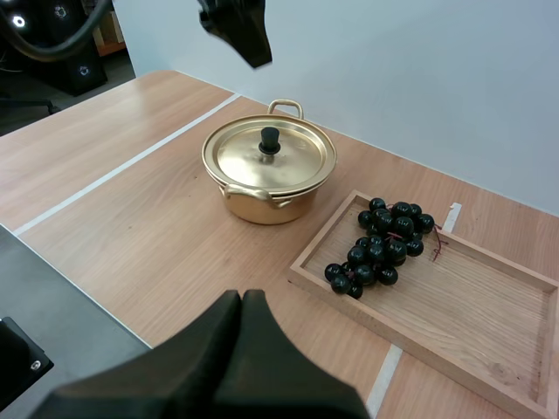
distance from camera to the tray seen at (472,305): 0.36 metres
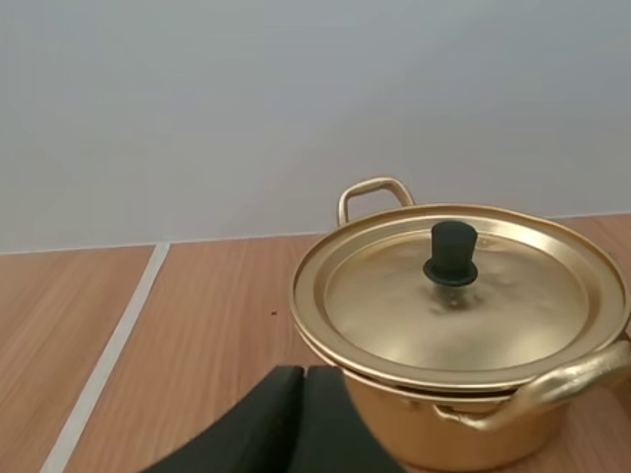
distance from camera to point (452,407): 0.22 metres
